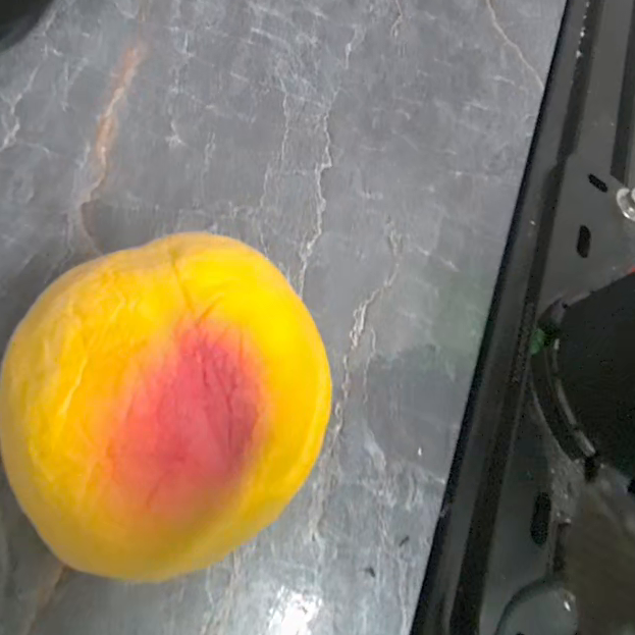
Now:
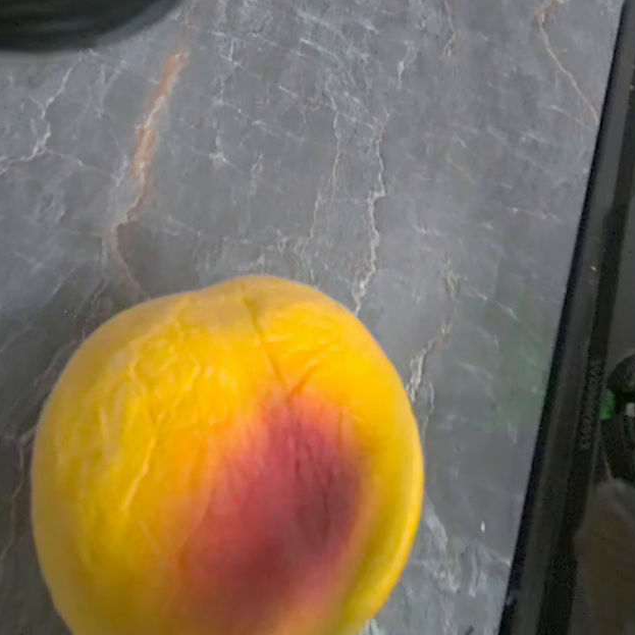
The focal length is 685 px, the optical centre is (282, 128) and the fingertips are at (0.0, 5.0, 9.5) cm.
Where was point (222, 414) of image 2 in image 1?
[141, 337]
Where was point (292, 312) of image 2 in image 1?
[206, 256]
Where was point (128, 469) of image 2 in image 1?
[65, 382]
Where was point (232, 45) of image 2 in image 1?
[187, 38]
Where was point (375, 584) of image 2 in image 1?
[282, 475]
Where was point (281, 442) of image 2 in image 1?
[191, 357]
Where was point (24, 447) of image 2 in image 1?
out of view
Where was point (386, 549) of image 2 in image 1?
[289, 445]
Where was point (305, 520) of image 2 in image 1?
[212, 418]
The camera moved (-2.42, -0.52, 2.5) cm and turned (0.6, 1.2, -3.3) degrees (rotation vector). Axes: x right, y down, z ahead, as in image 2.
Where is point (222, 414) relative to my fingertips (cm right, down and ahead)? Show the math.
Match in image 1: (141, 337)
Lens distortion: small
Without the rotation = (141, 337) rotated by (-0.6, -1.2, 3.3) degrees = (113, 337)
Parallax in x = 113 − 222 = -109 px
Pixels from centre = 113 − 282 = -169 px
Depth = (focal length × move right − pixels from centre × move ahead) / parallax = (685 × (-2.42) − (-169) × 2.5) / (-109) = (-1657.7 − (-422.5)) / (-109) = -1235.2 / (-109) = 11.3 cm
Right of the camera ≈ -1.0 cm
Down from the camera ≈ 4.5 cm
From the fingertips = (right, down, depth) − fingertips = (-1.0, 4.5, 11.3) − (0.0, 5.0, 9.5) = (-1.0, -0.5, 1.8) cm
Between the fingers? no
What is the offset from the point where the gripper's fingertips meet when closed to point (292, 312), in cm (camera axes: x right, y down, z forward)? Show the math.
Match in image 1: (206, 256)
Lens distortion: small
Without the rotation = (206, 256) rotated by (-0.6, -1.2, 3.3) degrees = (184, 259)
Parallax in x = 184 − 292 = -108 px
Pixels from centre = 184 − 282 = -98 px
Depth = (focal length × move right − pixels from centre × move ahead) / parallax = (685 × (-2.42) − (-98) × 2.5) / (-108) = (-1657.7 − (-245)) / (-108) = -1412.7 / (-108) = 13.1 cm
Right of the camera ≈ 0.2 cm
Down from the camera ≈ 3.3 cm
From the fingertips = (right, down, depth) − fingertips = (0.2, 3.3, 13.1) − (0.0, 5.0, 9.5) = (0.2, -1.7, 3.6) cm
Between the fingers? no
